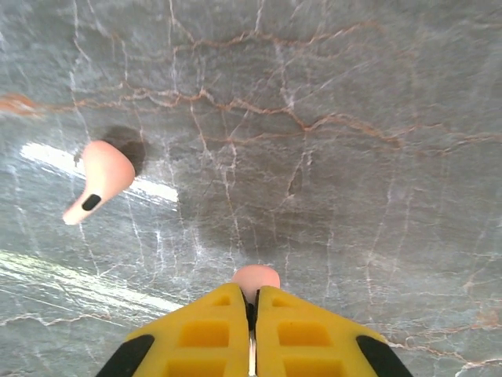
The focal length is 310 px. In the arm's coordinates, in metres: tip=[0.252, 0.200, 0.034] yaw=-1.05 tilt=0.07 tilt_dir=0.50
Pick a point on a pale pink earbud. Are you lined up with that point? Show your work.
Pale pink earbud: at (108, 169)
Where the gripper would land: (255, 277)
Offset right in the image ≈ -0.042 m
Offset up in the image ≈ 0.039 m
Image right, in the arm's axes = (cos(yaw), sin(yaw)) = (cos(-1.05), sin(-1.05)) = (0.498, -0.867)
Image up, in the arm's axes = (-sin(yaw), cos(yaw)) = (0.867, 0.498)
Move = offset right × image right + offset up × image up = -0.042 × (0.498, -0.867) + 0.039 × (0.867, 0.498) = (0.013, 0.056) m
Goal = tip + move = (0.252, 0.200) + (0.013, 0.056) = (0.265, 0.256) m
Distance to move = √(0.013² + 0.056²) = 0.057 m
Lined up (within 0.02 m)? 0.057 ≥ 0.02, so no
